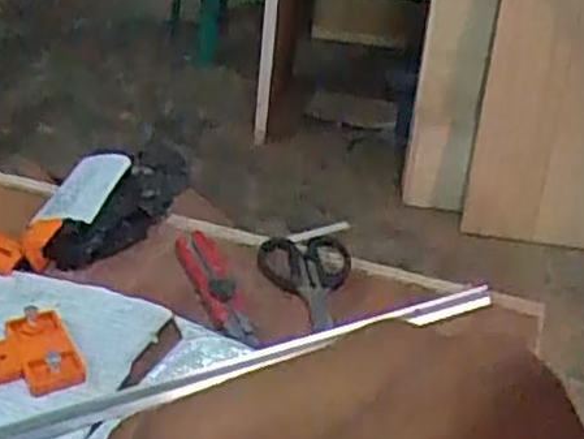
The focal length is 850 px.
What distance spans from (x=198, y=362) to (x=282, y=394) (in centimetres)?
47.4

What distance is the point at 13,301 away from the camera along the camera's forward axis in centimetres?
63.9

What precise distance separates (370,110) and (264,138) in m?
0.396

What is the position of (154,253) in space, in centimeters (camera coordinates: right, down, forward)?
(-11.9, 2.9, 73.0)

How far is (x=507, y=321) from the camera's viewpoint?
70.9 centimetres

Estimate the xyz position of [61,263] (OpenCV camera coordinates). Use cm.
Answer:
(-19.3, 3.7, 70.5)

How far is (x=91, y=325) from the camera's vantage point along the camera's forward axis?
628mm

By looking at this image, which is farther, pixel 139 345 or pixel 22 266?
pixel 22 266

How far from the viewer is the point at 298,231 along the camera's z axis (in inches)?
94.71

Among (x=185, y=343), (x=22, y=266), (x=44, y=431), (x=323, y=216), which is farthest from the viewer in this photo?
(x=323, y=216)

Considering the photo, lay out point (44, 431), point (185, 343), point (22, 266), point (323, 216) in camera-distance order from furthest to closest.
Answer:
point (323, 216) → point (22, 266) → point (185, 343) → point (44, 431)

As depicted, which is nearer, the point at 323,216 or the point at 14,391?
the point at 14,391

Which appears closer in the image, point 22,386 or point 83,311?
point 22,386

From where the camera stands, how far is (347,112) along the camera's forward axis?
279.8 cm

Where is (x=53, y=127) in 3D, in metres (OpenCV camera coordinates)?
(-0.763, -0.296, 2.702)

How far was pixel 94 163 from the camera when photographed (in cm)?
76.2

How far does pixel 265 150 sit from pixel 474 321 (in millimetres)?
2276

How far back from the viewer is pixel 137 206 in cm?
75.7

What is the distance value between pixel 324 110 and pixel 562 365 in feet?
3.508

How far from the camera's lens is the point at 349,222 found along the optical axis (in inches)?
99.64

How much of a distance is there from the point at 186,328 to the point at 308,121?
2.193m

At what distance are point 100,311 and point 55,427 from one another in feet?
0.396

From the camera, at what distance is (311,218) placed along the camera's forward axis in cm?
256.3
